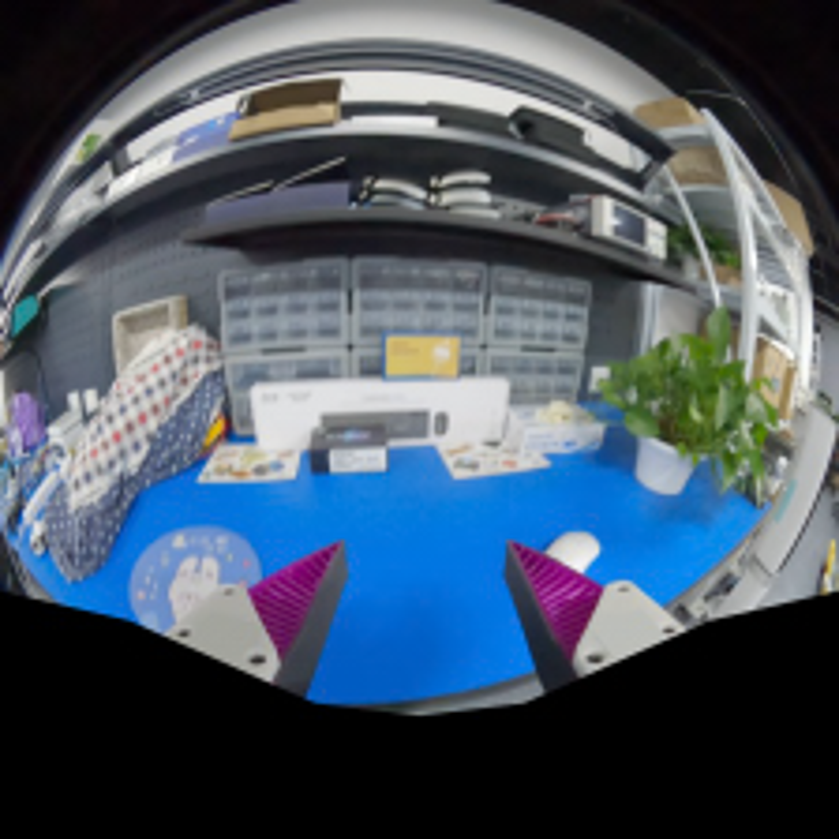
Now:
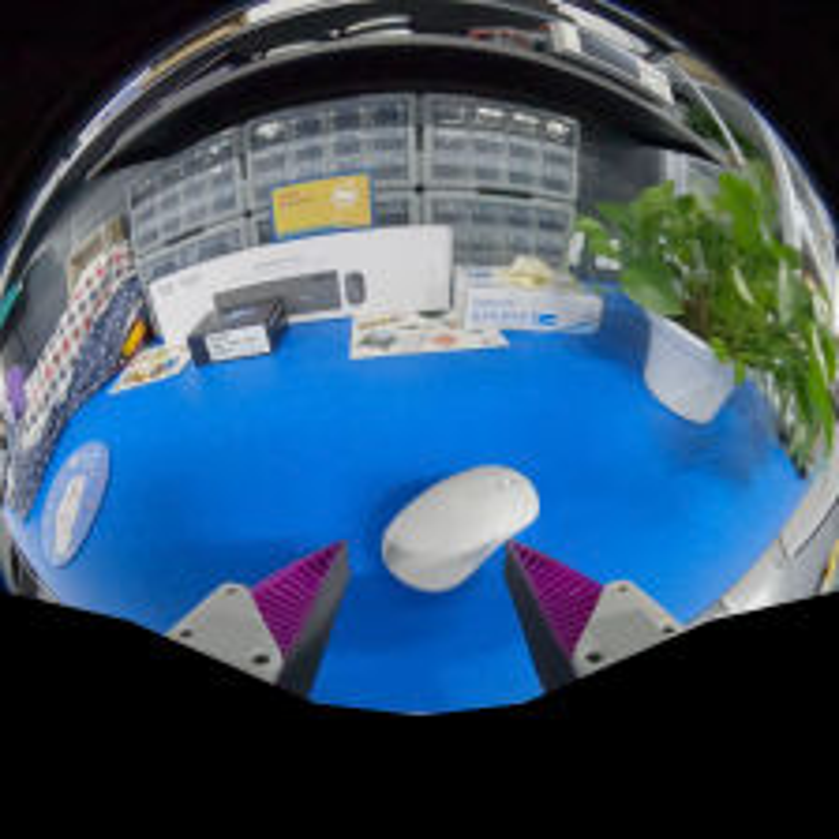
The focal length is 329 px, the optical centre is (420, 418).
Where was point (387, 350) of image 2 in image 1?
[476, 471]
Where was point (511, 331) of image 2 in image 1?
[549, 454]
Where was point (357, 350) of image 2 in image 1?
[456, 471]
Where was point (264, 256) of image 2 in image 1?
[372, 390]
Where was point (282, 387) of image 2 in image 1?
[414, 497]
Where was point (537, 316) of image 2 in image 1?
[564, 442]
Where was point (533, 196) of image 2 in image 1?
[556, 350]
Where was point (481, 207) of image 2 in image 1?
[522, 361]
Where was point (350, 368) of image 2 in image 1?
[452, 485]
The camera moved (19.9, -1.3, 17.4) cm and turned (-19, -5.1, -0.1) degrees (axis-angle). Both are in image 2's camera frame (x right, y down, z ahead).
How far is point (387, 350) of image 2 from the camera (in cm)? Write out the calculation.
Match in image 1: (476, 471)
Lens distortion: small
With the camera's turn undone = (476, 471) rotated by (19, 5.1, 0.1) degrees = (507, 361)
Disparity in x = 507 - 387 = 120 px
Pixels from centre = 507 - 420 = 87 px
Depth = (focal length × move right - pixels from centre × move ahead) / disparity = (329 × 19.9 - 87 × 17.4) / 120 = (6547.1 - 1513.8) / 120 = 5033.3 / 120 = 41.9 cm
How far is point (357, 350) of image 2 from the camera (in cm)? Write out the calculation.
Match in image 1: (456, 471)
Lens distortion: small
With the camera's turn undone = (456, 471) rotated by (19, 5.1, 0.1) degrees = (486, 361)
Disparity in x = 486 - 357 = 129 px
Pixels from centre = 486 - 420 = 66 px
Depth = (focal length × move right - pixels from centre × move ahead) / disparity = (329 × 19.9 - 66 × 17.4) / 129 = (6547.1 - 1148.4) / 129 = 5398.7 / 129 = 41.9 cm
